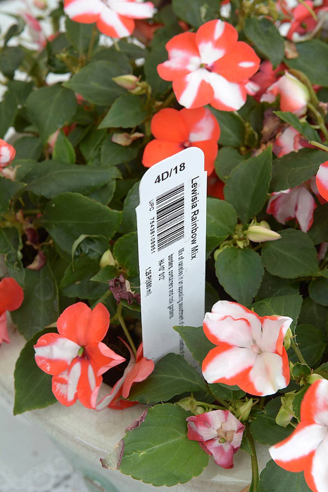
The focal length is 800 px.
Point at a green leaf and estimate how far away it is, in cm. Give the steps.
Location: (67, 178)
Opposite edges: (24, 180), (119, 176)
Size in the image = √((119 − 24)² + (180 − 176)²) = 95 px
True size ≈ 5.4 cm
Distance = focal length × true size / size in the image = 800 × 5.4 / 95 = 45.5 cm
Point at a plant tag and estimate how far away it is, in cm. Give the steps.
Location: (172, 250)
Opposite edges: (165, 354), (178, 153)
Size in the image = √((178 − 165)² + (354 − 153)²) = 201 px
True size ≈ 9.5 cm
Distance = focal length × true size / size in the image = 800 × 9.5 / 201 = 37.8 cm
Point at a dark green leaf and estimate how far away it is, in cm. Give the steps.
Location: (163, 448)
Opposite edges: (148, 482), (180, 407)
Size in the image = √((180 − 148)² + (482 − 407)²) = 82 px
True size ≈ 3.8 cm
Distance = focal length × true size / size in the image = 800 × 3.8 / 82 = 37.1 cm
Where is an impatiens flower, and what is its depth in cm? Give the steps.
Location: (77, 354)
Opposite edges: (69, 406), (84, 303)
Size in the image = √((84 − 69)² + (406 − 303)²) = 104 px
True size ≈ 5.1 cm
Distance = focal length × true size / size in the image = 800 × 5.1 / 104 = 39.2 cm
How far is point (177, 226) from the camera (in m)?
0.37
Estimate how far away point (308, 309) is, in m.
0.44
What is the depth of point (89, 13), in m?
0.46
